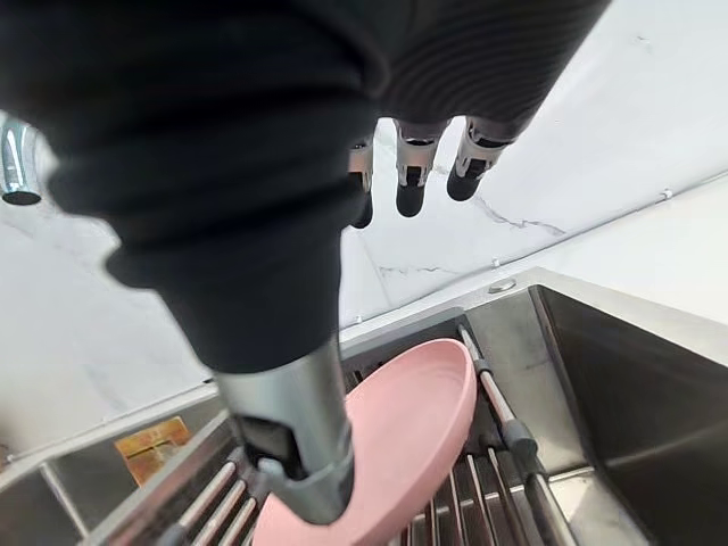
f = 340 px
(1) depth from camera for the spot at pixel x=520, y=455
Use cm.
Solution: 15.9 centimetres
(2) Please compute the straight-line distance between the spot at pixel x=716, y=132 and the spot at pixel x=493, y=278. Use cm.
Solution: 33.6 centimetres
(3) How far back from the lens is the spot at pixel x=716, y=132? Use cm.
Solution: 43.6 centimetres
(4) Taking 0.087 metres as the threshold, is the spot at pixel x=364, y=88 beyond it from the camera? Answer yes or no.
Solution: No
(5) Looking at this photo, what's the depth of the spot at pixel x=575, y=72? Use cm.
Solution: 44.3 centimetres
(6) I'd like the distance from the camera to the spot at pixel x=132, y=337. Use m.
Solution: 0.582 metres
